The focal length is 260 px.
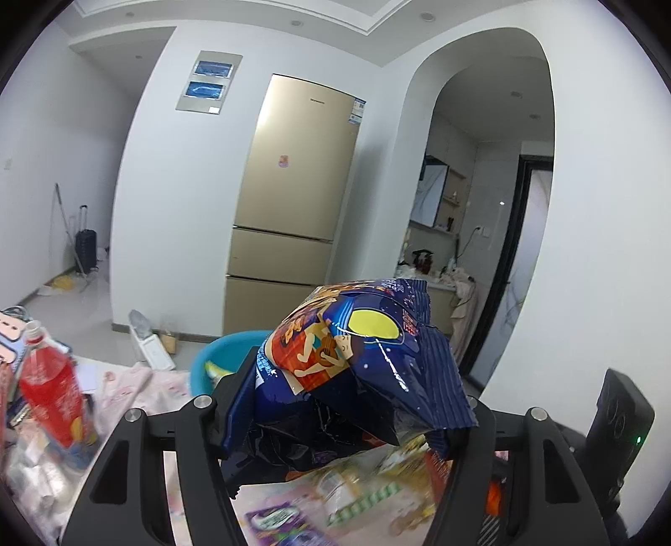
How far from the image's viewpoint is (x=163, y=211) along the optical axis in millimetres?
1366

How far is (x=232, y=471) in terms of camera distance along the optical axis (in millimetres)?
80

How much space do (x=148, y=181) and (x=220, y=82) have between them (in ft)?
2.661

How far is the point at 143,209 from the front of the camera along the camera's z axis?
1.301 m

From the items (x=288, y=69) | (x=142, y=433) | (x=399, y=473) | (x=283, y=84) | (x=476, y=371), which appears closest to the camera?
(x=142, y=433)

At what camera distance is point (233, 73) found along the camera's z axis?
1.201 metres

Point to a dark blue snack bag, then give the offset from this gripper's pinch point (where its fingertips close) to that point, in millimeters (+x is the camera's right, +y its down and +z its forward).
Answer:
[361, 336], offset (8, -19, -54)

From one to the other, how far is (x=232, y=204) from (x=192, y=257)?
0.447m

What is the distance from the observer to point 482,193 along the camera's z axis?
6.603 ft

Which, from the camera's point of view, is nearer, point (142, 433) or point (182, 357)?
point (142, 433)

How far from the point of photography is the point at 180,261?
1515 mm

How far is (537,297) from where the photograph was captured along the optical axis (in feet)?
1.911

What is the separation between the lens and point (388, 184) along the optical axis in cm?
141.1

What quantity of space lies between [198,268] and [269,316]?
68.6cm

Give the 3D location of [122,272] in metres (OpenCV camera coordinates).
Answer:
(-1.506, -0.074, 1.357)

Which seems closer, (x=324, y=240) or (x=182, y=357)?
(x=324, y=240)

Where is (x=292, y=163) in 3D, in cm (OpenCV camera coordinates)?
(-20.4, -56.7, 112.4)

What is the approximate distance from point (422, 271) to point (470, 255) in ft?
1.666
